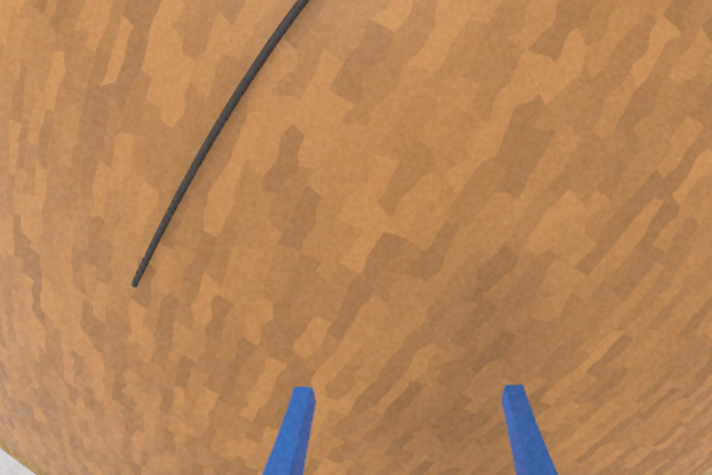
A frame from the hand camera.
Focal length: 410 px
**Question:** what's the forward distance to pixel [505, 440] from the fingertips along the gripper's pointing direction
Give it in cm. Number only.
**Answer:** 8.0

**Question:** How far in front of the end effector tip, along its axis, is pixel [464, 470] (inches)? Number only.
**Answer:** 3.1

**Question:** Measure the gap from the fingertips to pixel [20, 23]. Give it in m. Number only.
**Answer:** 0.293

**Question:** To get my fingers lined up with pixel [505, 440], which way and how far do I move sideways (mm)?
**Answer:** right: 73

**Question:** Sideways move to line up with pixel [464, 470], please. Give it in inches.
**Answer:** right: 1.8

